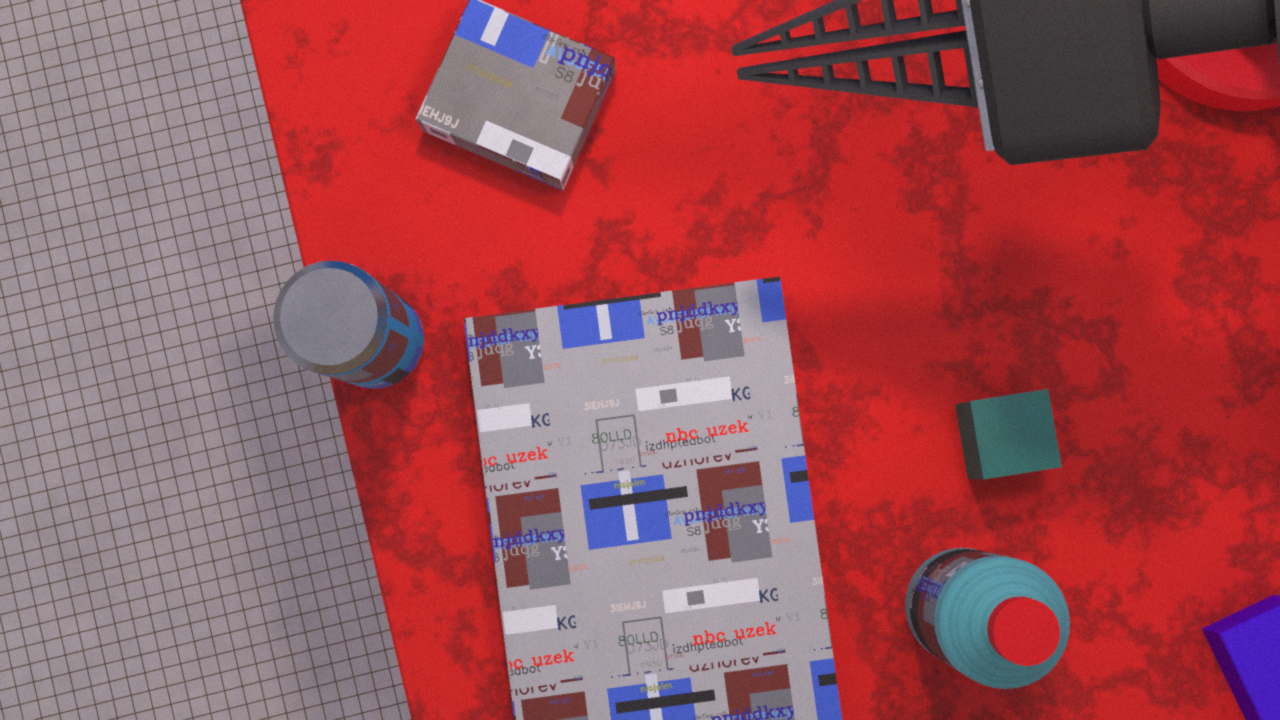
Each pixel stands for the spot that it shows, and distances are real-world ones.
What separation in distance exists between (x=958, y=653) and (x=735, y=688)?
0.134 metres

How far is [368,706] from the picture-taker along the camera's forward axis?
1501 mm

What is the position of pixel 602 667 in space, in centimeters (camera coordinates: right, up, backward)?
(-2.0, -16.1, -84.3)

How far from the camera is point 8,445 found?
59.77 inches

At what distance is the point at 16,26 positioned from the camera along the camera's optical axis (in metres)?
1.546

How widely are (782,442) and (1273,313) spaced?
27.9cm

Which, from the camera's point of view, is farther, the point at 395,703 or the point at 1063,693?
the point at 395,703

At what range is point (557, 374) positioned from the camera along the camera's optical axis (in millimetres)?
853

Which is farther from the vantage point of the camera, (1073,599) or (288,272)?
(288,272)

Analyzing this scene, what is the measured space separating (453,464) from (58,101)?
864 mm

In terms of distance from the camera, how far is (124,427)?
1519mm

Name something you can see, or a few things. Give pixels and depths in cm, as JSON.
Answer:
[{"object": "can", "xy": [347, 326], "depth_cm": 74.2}, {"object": "bottle", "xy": [988, 616], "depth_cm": 74.1}]

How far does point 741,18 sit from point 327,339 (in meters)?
0.306

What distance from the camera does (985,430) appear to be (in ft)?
2.730

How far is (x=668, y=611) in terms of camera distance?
84.5cm

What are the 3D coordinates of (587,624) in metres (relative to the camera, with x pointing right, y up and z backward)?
(-0.027, -0.139, -0.844)

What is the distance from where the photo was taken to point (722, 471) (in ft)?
2.788
